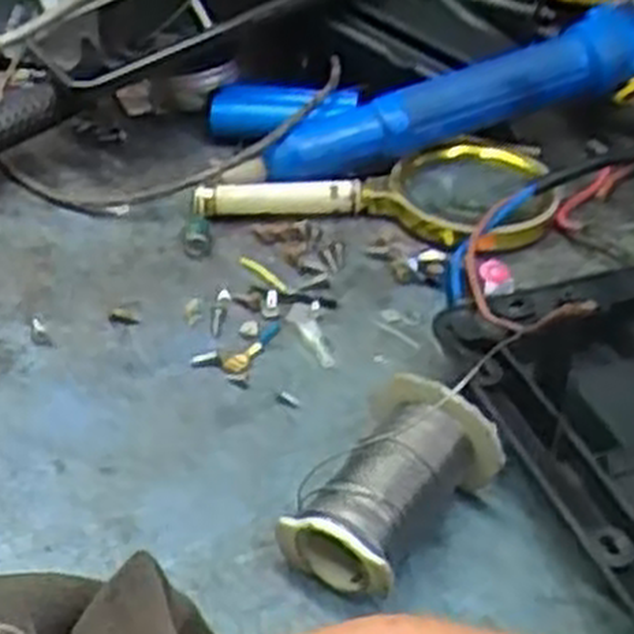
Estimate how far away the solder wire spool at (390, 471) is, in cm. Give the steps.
Edge pixels: (465, 398), (318, 580)
Real size ≈ 7.1 cm
Size in pixels = √((465 − 318)² + (580 − 398)²) = 234 px
Focal length ≈ 1100 px
Depth = focal length × real size ÷ size in pixels = 1100 × 7.1 ÷ 234 = 33.4 cm
